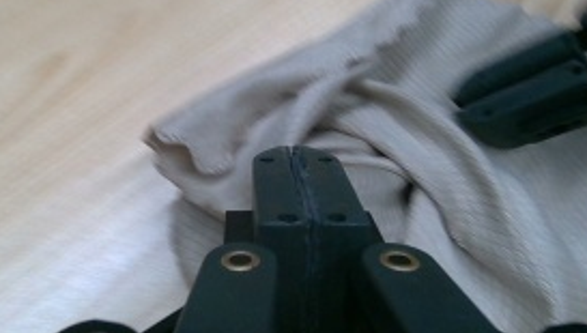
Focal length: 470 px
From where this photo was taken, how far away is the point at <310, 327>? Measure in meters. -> 0.081 m.
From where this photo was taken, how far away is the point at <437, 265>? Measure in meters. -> 0.073 m.
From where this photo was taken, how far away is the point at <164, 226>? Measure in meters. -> 0.156 m.
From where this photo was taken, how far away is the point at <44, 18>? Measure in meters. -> 0.194 m.
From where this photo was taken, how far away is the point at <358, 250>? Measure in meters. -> 0.081 m.
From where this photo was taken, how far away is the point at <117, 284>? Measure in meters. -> 0.146 m.
